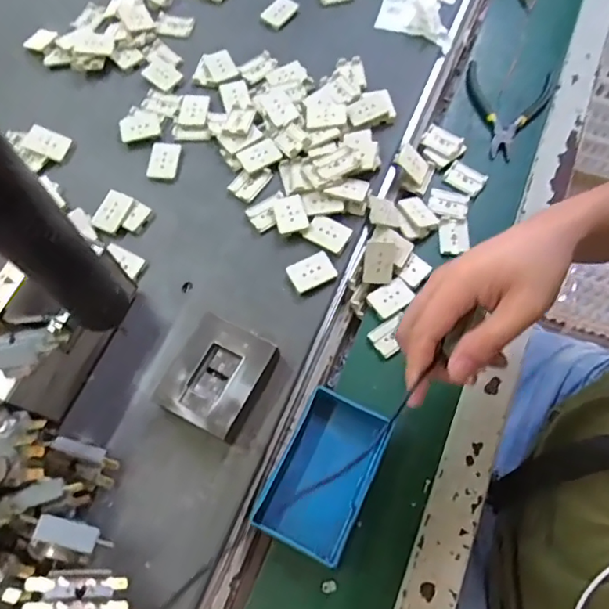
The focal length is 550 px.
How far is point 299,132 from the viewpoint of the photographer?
510 millimetres

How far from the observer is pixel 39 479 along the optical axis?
377mm

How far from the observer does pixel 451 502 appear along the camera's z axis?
430 mm

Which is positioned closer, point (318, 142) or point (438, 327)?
point (438, 327)

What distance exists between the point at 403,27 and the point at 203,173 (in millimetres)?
265

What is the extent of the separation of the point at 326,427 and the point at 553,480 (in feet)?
0.594

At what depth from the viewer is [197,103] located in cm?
53.5

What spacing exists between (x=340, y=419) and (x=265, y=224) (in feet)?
0.593

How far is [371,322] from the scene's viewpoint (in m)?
0.489

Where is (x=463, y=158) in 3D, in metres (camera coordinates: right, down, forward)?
(0.160, -0.147, 0.548)

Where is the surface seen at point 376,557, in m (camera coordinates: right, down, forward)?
(0.054, 0.189, 0.417)

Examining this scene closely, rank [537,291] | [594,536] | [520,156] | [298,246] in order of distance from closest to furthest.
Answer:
1. [537,291]
2. [594,536]
3. [298,246]
4. [520,156]

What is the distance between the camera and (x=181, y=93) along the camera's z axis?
56.0 cm

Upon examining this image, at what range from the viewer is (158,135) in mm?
530

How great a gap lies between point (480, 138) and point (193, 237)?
0.308 meters

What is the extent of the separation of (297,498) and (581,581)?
20.6cm

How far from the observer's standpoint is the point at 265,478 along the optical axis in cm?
42.9

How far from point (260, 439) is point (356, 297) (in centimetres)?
15.1

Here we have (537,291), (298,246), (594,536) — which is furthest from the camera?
(298,246)

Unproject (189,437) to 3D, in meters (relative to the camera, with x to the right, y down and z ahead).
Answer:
(-0.087, 0.101, 0.427)

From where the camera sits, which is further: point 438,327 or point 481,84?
point 481,84

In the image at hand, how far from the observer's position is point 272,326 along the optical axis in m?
0.455
